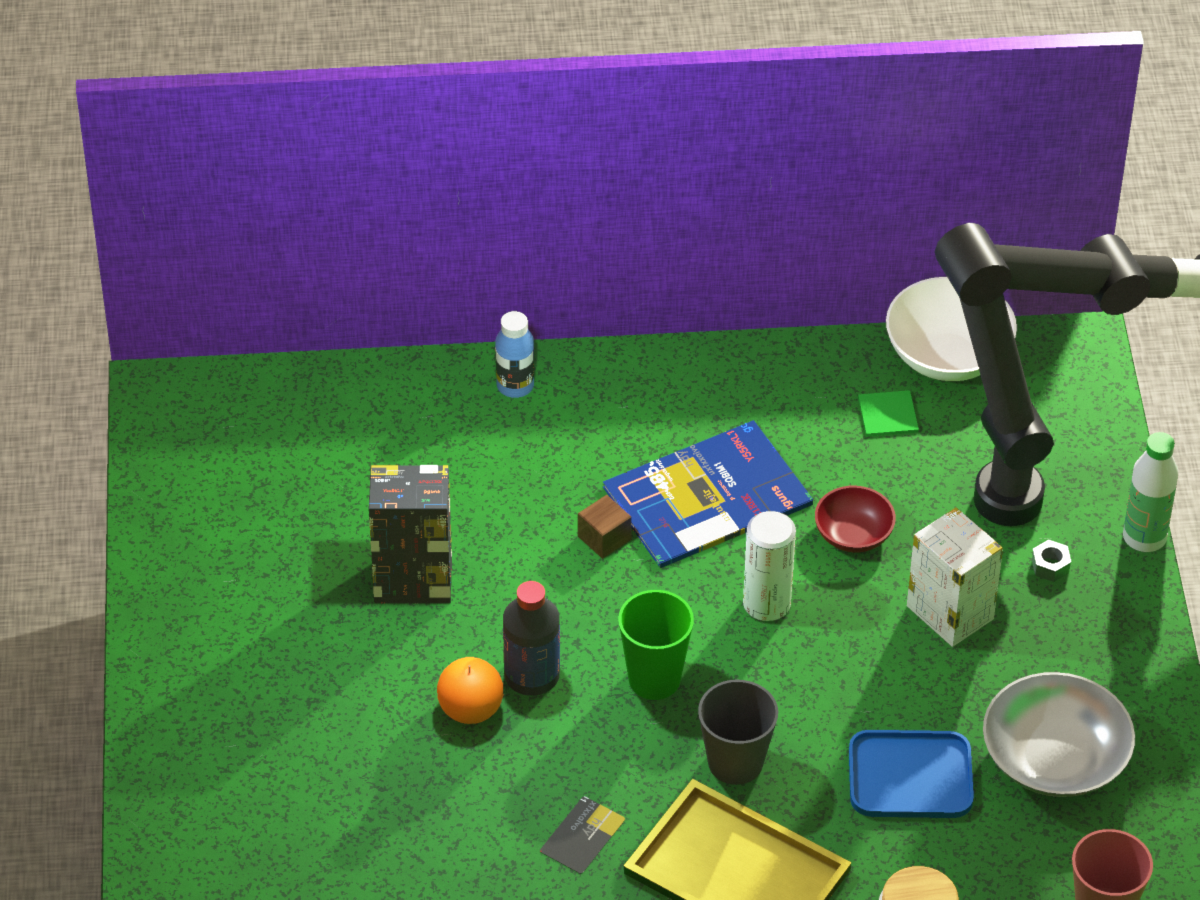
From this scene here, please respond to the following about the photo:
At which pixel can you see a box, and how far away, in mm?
(954, 576), 4214 mm

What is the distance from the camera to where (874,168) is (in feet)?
15.089

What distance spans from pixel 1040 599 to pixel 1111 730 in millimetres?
206

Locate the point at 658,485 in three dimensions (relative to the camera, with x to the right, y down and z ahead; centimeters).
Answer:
(6.7, 4.0, 443.5)

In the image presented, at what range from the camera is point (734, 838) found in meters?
4.123

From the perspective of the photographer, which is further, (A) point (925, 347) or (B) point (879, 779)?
(A) point (925, 347)

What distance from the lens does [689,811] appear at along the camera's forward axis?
4.145m

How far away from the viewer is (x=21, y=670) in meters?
5.067

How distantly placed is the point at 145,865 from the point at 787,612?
765 millimetres

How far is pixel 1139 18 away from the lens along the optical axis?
589.5 cm

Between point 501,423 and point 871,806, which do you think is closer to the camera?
point 871,806

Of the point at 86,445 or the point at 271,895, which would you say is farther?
the point at 86,445

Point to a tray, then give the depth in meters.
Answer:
[731,854], 4.109 meters

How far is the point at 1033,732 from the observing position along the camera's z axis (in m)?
4.215

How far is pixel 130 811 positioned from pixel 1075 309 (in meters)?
1.390

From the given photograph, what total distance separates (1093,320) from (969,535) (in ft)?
1.606

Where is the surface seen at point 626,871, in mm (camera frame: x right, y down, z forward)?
(28, 442, 4090)

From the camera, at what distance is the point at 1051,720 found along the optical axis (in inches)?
166.34

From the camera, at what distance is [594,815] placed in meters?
4.144
